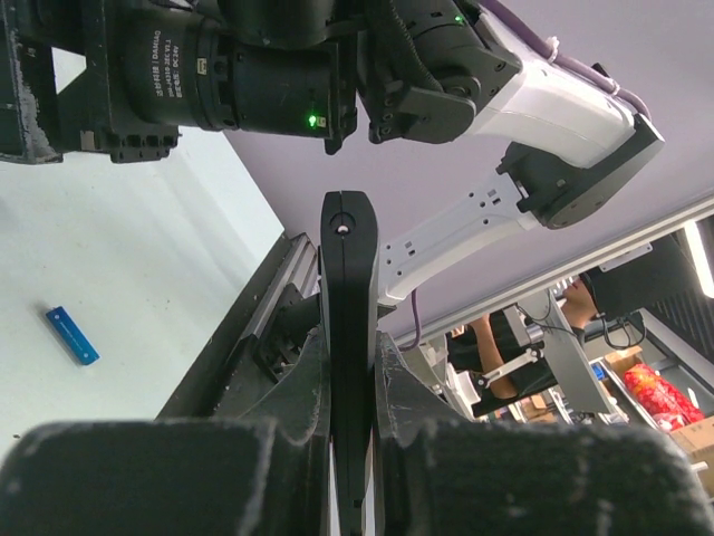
Question: How far does the camera sit from pixel <404, 379>?
A: 0.101 m B: 0.207 m
Answer: A: 0.101 m

Question: distance camera pixel <86, 351>
A: 0.455 m B: 0.289 m
Answer: B: 0.289 m

Question: Determine the distance from pixel <86, 351> to pixel <629, 270>.
A: 1.007 m B: 0.545 m C: 1.861 m D: 0.295 m
Answer: A: 1.007 m

Question: What is the true 3D distance from pixel <404, 379> to pixel <664, 20>?
A: 3.878 m B: 0.859 m C: 2.346 m D: 1.420 m
Answer: B: 0.859 m

Question: Is it pixel <103, 313> or pixel <664, 20> that's farther from the camera?
A: pixel <103, 313> B: pixel <664, 20>
Answer: B: pixel <664, 20>

Question: Find the real distance, not the image one, between pixel <201, 292> and pixel <659, 252>.
A: 2.794 m B: 4.814 m C: 0.941 m D: 1.621 m
Answer: C: 0.941 m

